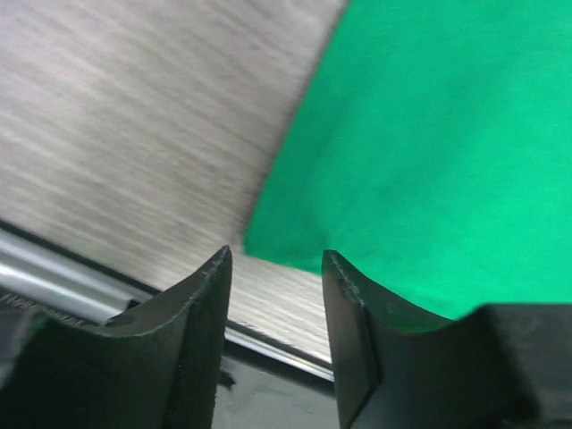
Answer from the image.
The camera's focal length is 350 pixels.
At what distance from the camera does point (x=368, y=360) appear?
roughly 7.7 cm
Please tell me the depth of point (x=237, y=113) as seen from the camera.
roughly 13.2 cm
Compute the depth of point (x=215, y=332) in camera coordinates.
roughly 11.6 cm
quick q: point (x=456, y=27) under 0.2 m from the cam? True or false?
true
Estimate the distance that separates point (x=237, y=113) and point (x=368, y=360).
roughly 9.7 cm
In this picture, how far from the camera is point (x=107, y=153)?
roughly 13.3 cm
